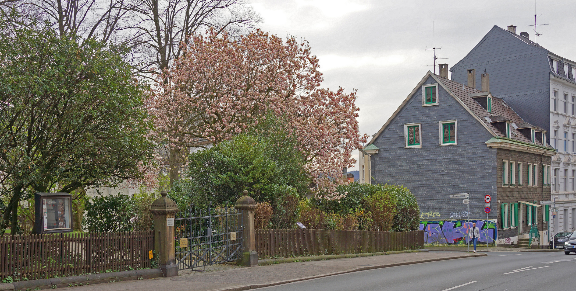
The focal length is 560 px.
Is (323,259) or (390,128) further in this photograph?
(390,128)

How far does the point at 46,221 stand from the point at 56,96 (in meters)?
2.71

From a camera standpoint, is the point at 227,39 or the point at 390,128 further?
the point at 390,128

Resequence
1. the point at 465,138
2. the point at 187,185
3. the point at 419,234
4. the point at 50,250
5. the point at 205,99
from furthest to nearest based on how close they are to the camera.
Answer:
1. the point at 465,138
2. the point at 419,234
3. the point at 205,99
4. the point at 187,185
5. the point at 50,250

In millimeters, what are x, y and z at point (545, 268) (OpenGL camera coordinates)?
(8405, -4020, -18281)

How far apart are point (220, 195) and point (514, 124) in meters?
31.5

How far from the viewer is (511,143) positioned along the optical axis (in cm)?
3831

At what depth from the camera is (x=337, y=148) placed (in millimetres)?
25281

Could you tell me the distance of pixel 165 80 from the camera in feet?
83.5

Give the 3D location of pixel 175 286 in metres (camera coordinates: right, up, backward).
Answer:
(-2.48, -3.10, -12.31)

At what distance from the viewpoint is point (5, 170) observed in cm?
1168

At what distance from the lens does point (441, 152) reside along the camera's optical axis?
3956cm

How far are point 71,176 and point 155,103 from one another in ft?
36.4

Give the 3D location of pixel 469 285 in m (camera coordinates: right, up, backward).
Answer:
(4.23, -3.26, -13.05)

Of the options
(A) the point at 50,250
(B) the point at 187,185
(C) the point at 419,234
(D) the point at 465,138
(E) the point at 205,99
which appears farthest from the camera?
(D) the point at 465,138

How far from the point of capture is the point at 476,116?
38031 millimetres

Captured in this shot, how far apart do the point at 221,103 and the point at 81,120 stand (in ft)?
36.8

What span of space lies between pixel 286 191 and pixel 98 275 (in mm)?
7738

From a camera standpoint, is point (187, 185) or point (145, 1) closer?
point (187, 185)

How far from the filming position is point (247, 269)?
16.0m

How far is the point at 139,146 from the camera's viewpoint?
14102 millimetres

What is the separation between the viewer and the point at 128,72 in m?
13.8

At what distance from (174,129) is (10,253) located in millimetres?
13322
